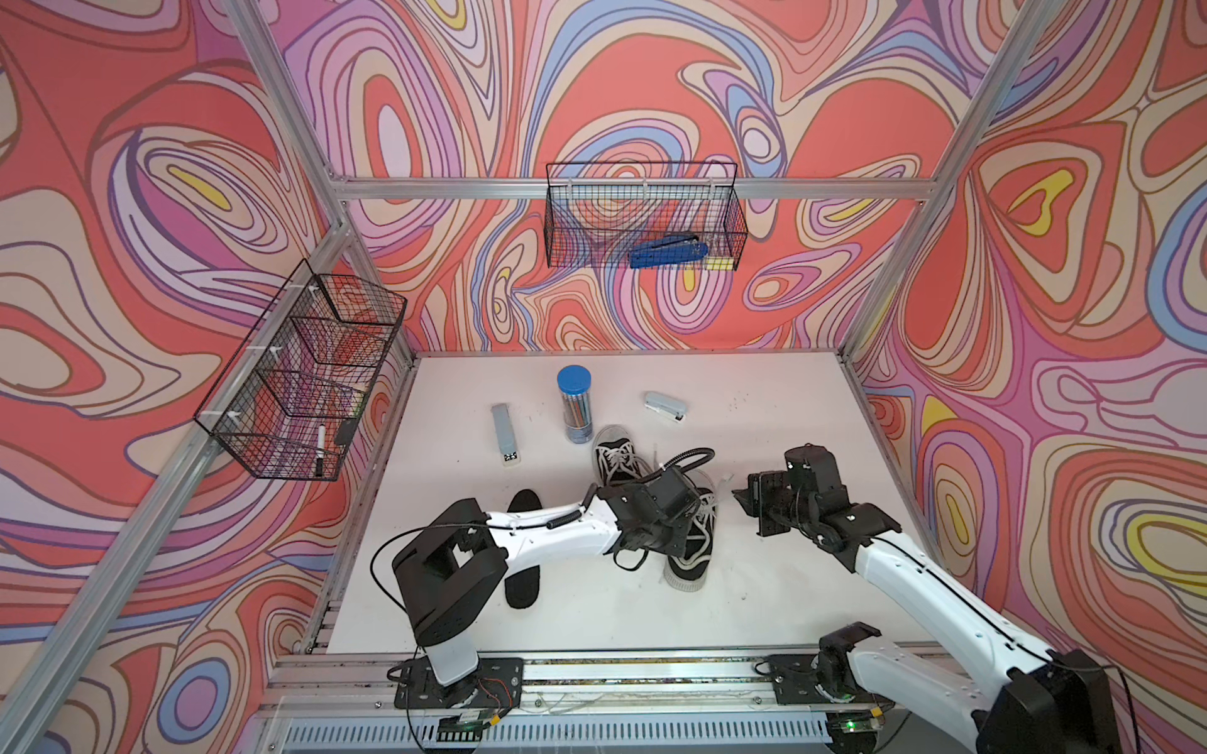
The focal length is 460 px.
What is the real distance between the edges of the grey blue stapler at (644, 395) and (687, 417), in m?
0.11
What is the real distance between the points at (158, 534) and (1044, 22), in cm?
141.1
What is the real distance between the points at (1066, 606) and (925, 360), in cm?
47.6
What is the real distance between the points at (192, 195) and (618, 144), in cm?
66.8
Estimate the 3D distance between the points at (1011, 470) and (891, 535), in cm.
37.7
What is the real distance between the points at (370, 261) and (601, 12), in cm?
67.2
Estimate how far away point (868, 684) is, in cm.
61.7
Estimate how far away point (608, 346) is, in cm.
125.4
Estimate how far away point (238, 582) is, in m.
0.70
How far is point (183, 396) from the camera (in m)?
0.61
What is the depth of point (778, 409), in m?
1.12
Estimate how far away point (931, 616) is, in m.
0.48
